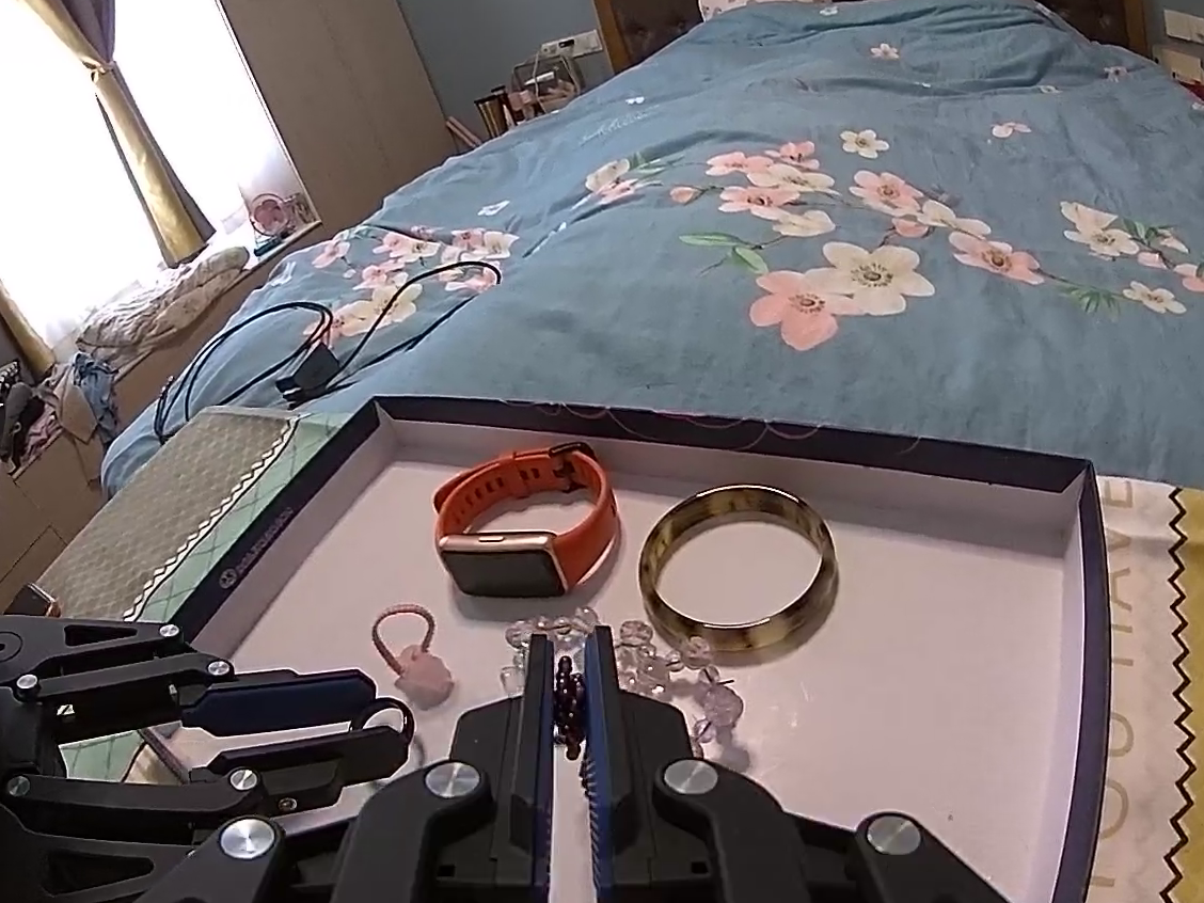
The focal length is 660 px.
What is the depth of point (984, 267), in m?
0.41
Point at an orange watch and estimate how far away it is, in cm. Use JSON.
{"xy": [515, 560], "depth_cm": 21.1}
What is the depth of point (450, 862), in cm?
6.9
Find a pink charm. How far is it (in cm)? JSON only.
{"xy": [426, 680], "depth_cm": 20.3}
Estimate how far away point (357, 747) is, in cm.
16.6
